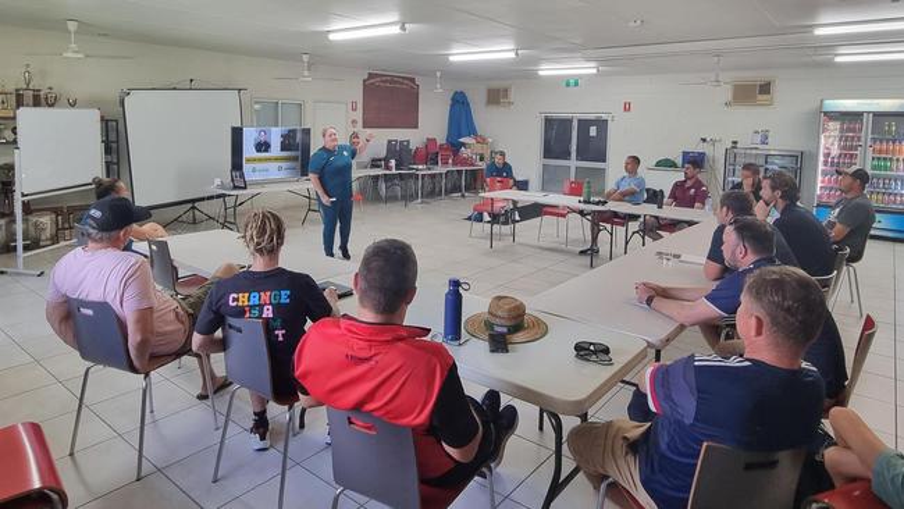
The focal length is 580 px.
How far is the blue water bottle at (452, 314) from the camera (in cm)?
221.9
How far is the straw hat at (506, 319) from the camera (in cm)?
231.6
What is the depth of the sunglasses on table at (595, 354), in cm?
210.7
